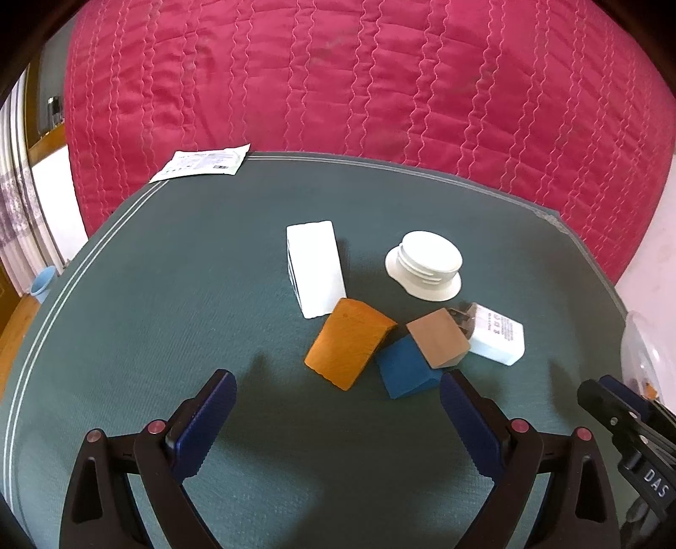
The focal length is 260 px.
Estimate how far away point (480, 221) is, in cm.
29.5
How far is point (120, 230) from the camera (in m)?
0.213
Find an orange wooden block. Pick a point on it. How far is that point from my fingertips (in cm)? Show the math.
Where the fingertips would meet: pixel (338, 363), depth ≈ 13.1 cm
Orange wooden block: pixel (355, 328), depth ≈ 13.4 cm
Ahead = object depth - fingertip depth = 13.4 - 13.1 = 0.3 cm
Right of the fingertips ≈ 0.9 cm
Down from the fingertips ≈ -1.8 cm
Total distance = sqrt(ahead^2 + right^2 + down^2) = sqrt(0.3^2 + 0.9^2 + (-1.8)^2) = 2.0 cm
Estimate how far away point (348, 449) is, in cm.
11.4
